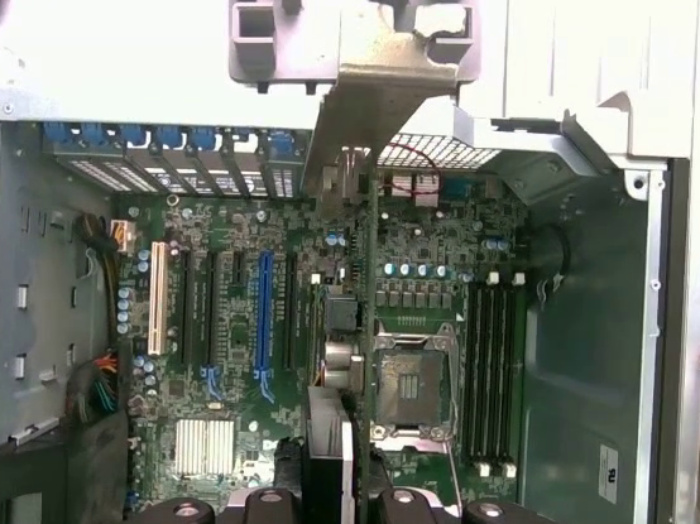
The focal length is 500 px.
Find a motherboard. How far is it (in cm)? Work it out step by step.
Pixel: (241, 304)
Endpoints: (130, 358), (522, 336)
Span in the image = sqrt((522 - 130)^2 + (358 - 336)^2) = 393 px
True span ≈ 30.8 cm
Distance from the camera = focal length * true span / span in the image = 500 * 30.8 / 393 = 39.2 cm
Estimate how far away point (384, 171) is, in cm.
36.3
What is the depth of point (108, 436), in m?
0.333
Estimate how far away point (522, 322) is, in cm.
39.1
